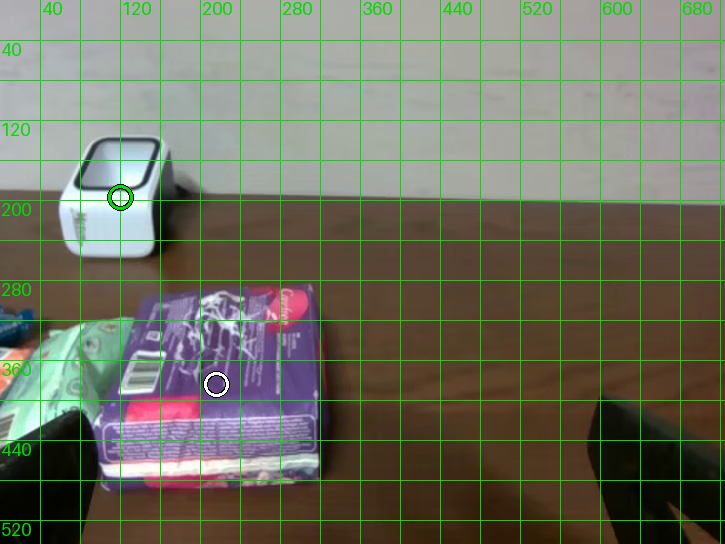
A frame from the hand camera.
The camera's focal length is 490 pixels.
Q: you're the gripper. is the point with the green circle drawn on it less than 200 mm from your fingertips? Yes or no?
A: No
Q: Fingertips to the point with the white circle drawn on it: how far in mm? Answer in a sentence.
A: I'd put it at 175 mm.
